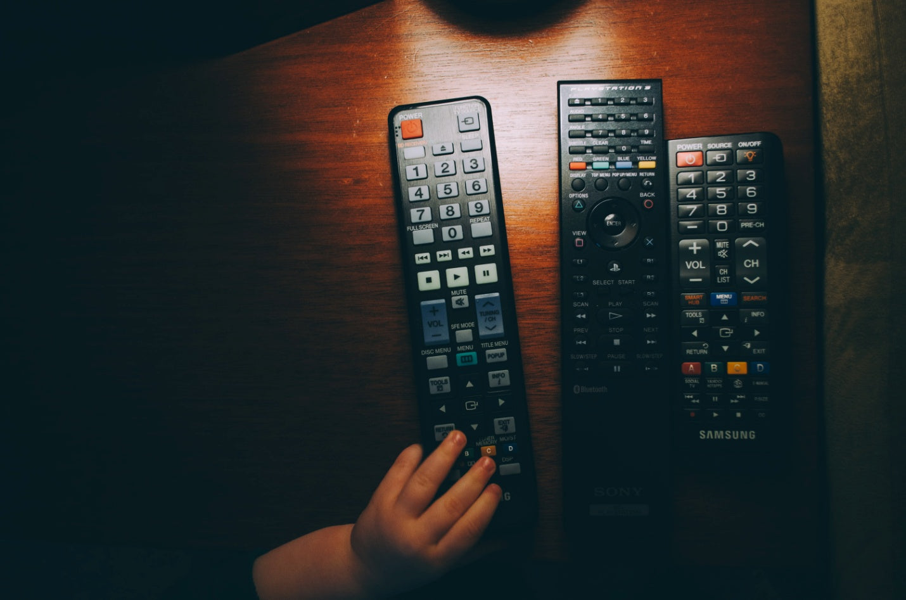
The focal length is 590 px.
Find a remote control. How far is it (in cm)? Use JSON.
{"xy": [616, 315], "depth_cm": 27.8}
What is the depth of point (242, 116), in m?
0.309
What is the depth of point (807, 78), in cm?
28.9
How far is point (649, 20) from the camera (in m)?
0.295
